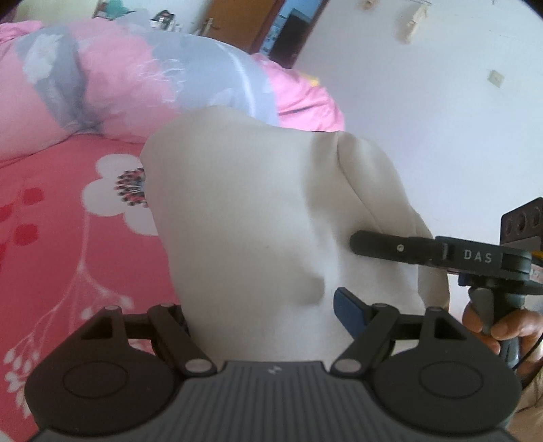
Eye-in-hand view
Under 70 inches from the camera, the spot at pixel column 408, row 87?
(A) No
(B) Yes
(B)
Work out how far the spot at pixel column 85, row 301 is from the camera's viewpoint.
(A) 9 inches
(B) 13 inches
(A)
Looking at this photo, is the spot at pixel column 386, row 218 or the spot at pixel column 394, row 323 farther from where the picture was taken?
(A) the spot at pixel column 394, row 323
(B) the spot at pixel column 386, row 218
(B)
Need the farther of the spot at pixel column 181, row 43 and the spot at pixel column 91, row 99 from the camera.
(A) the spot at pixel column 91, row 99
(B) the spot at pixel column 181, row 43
(B)
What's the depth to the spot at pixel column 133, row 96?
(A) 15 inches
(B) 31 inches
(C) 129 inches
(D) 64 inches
(A)
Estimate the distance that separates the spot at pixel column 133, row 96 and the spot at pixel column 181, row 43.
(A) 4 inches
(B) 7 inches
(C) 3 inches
(B)
